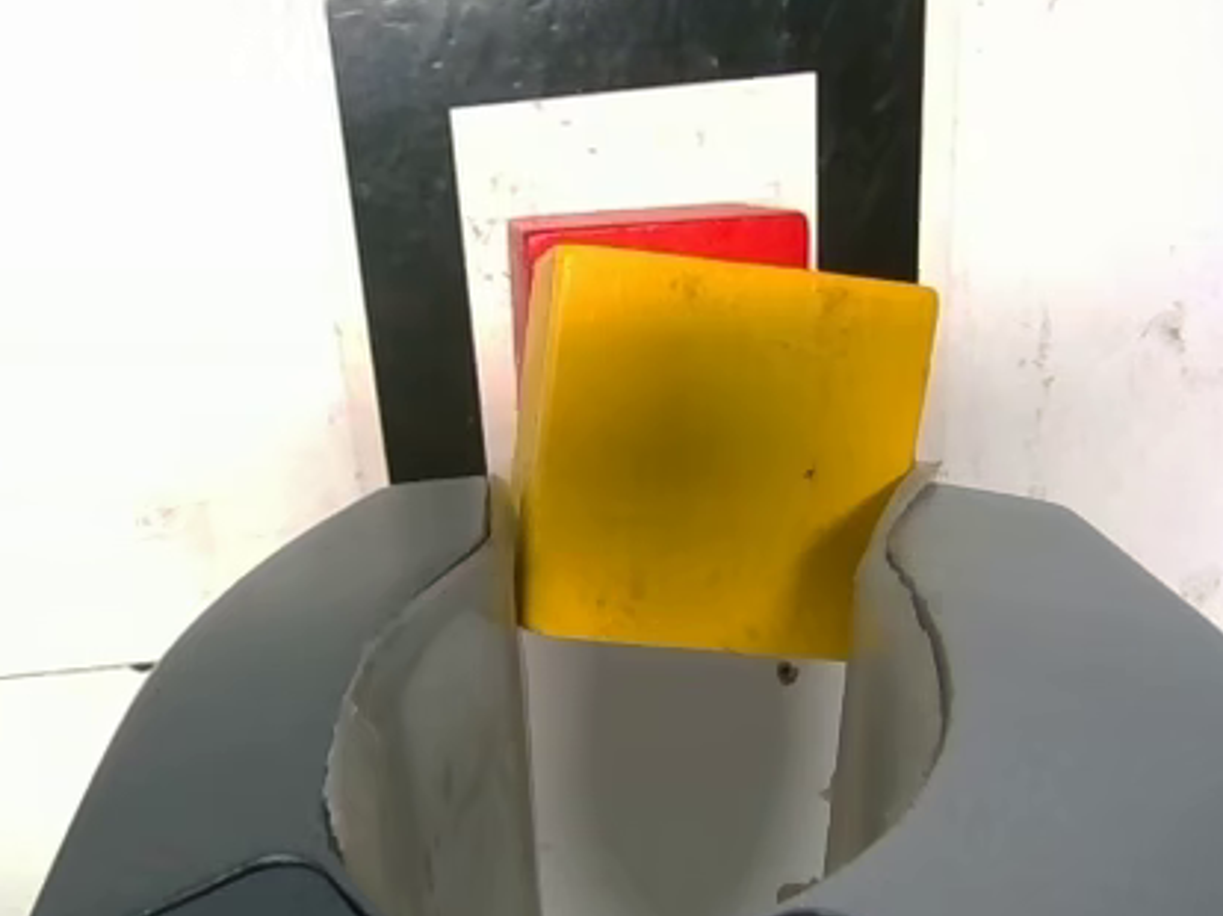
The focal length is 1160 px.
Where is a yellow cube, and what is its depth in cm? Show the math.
Location: (716, 415)
Endpoints: (694, 645), (738, 264)
Span in pixels = sqrt((738 - 694)^2 + (645 - 264)^2) = 384 px
True span ≈ 3.9 cm
Distance = focal length * true span / span in pixels = 1160 * 3.9 / 384 = 11.8 cm
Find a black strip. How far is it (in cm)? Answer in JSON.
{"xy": [834, 16], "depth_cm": 18.6}
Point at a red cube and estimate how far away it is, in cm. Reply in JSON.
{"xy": [716, 231], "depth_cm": 16.1}
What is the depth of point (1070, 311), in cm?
20.6
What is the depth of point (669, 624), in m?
0.121
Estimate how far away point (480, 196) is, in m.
0.193
